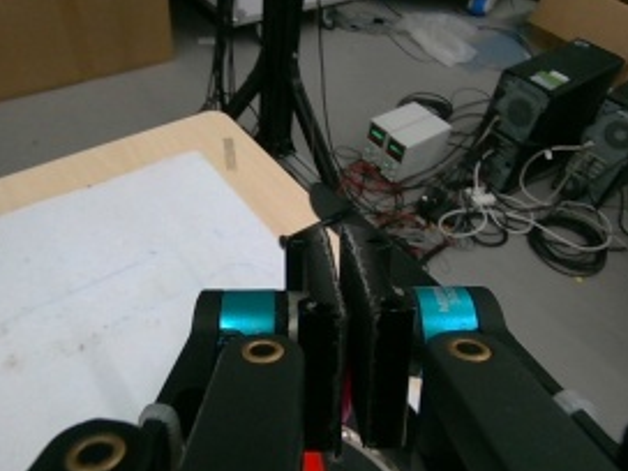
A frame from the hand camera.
(1) What distance is the surface at (33, 26) from the camera at? [meters] Return JSON.
Solution: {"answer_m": 1.66}
(2) Depth to the surface at (377, 356), please. [meters] Return JSON.
Solution: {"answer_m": 0.08}
(3) Say the depth of the surface at (393, 31). [meters] Return JSON.
Solution: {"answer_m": 2.47}
(4) Give me the range from the camera to the surface at (128, 111). [meters] Return JSON.
Solution: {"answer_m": 1.78}
(5) What is the depth value of the surface at (492, 135)? [meters] Return JSON.
Solution: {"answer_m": 1.60}
